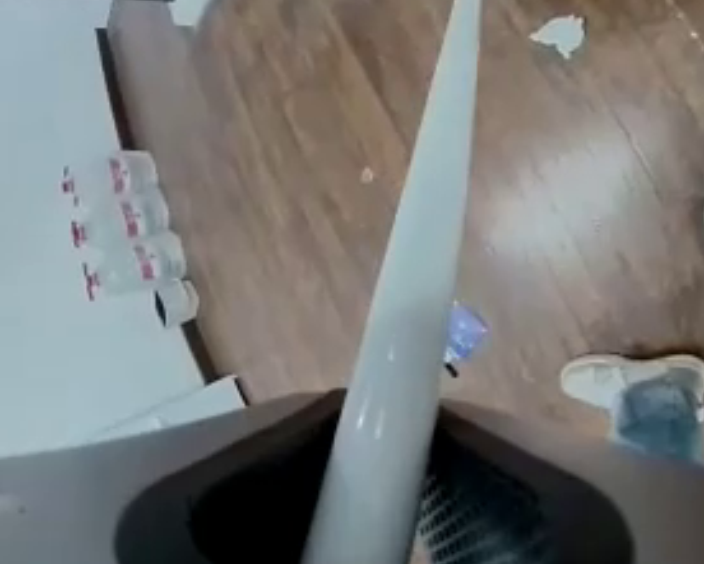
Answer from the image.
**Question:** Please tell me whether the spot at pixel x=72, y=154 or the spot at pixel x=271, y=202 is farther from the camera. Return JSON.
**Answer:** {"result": "spot at pixel x=72, y=154"}

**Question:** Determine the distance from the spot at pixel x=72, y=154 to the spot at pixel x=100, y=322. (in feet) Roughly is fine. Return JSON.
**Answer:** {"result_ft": 3}

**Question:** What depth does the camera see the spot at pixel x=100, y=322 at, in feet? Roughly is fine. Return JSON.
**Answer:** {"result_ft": 6}

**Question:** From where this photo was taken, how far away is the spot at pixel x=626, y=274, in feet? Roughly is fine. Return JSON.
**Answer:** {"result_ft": 2}

